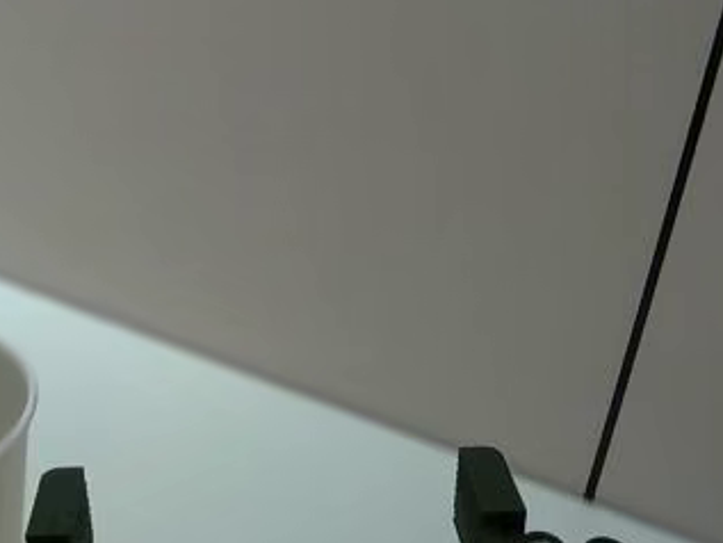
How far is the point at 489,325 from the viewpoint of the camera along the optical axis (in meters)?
0.43

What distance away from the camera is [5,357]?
0.30m

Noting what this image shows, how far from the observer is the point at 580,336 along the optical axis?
41.6 cm

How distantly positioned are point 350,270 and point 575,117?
0.450 ft

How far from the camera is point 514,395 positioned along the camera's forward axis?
445 mm

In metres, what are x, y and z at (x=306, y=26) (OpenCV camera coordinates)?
(-0.025, -0.111, 0.400)

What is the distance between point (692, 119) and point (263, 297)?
0.760ft

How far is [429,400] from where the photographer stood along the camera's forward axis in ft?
1.53

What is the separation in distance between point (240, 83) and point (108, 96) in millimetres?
86

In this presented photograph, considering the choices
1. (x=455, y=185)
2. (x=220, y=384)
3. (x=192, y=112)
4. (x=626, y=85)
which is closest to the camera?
(x=626, y=85)

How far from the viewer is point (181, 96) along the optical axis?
44.7 centimetres

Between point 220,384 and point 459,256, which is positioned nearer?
point 459,256

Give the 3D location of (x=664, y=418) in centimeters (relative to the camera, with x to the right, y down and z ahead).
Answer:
(13.2, 6.4, 41.7)

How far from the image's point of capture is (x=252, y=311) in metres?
0.49

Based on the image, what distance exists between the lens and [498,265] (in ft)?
1.37

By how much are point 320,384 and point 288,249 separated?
8.0 cm

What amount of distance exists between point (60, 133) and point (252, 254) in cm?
13.4

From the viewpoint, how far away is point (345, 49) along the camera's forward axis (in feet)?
1.30

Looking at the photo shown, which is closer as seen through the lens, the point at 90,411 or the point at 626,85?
the point at 626,85

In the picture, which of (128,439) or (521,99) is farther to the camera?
(128,439)

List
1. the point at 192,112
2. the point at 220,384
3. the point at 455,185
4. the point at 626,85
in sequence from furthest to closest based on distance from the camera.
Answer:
the point at 220,384
the point at 192,112
the point at 455,185
the point at 626,85

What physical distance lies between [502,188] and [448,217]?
3.1 centimetres

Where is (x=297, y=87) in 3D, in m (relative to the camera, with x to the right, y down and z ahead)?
(-0.030, -0.086, 0.417)
